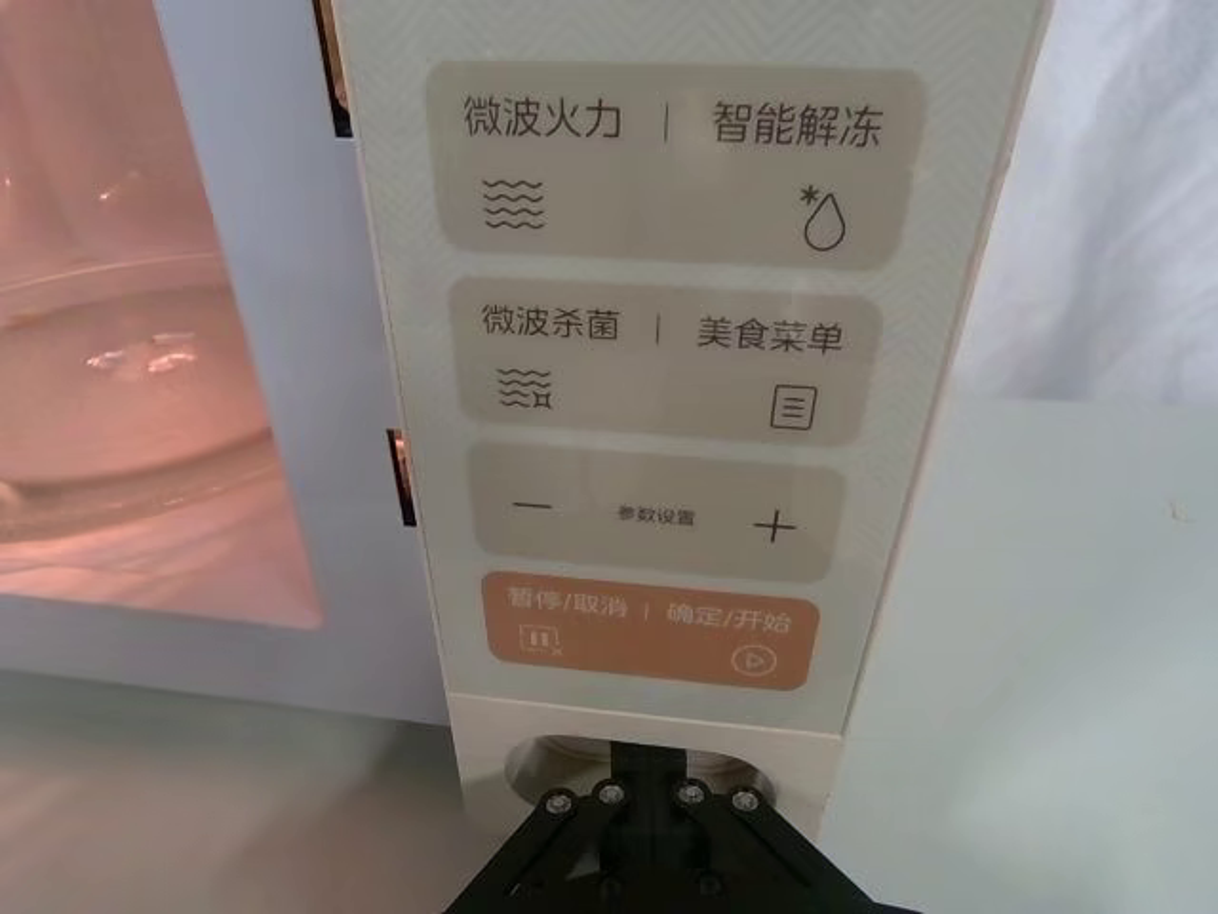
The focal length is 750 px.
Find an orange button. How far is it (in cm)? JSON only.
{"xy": [598, 627], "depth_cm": 13.4}
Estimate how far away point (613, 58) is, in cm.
8.5
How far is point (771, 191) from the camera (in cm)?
9.1
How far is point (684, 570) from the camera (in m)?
0.12
